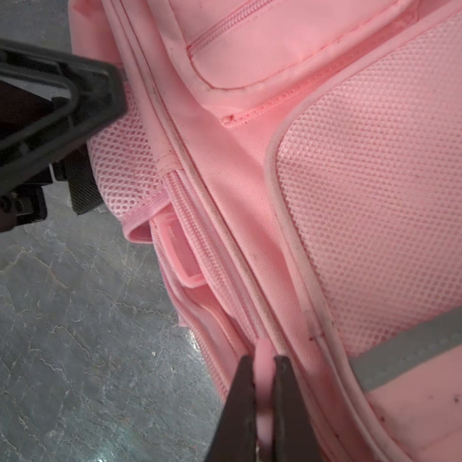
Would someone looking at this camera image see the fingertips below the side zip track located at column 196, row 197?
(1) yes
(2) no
(1)

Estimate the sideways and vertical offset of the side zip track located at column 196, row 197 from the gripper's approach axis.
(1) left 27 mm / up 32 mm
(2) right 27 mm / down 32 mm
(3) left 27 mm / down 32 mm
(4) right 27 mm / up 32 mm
(1)

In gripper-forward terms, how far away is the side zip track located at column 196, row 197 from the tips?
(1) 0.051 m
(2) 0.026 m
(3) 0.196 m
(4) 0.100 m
(1)

